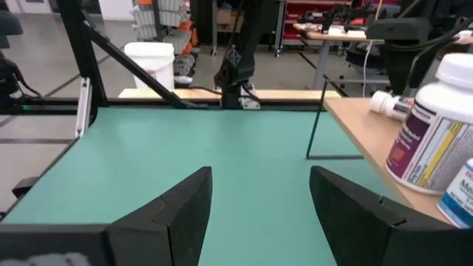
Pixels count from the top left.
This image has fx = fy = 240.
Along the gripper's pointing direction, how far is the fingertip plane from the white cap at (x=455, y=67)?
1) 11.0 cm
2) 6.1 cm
1)
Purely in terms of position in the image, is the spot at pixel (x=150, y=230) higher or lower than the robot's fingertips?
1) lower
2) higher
1)
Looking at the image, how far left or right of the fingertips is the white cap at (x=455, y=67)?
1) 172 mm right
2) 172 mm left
1)
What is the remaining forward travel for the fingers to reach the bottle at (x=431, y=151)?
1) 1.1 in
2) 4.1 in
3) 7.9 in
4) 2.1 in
2)
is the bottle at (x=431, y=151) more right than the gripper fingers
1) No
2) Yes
2)
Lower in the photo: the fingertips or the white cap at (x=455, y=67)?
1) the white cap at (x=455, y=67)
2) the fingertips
2)
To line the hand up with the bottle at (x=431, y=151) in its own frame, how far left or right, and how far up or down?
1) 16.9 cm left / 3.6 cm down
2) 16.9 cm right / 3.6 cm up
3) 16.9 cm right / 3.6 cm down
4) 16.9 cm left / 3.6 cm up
3)
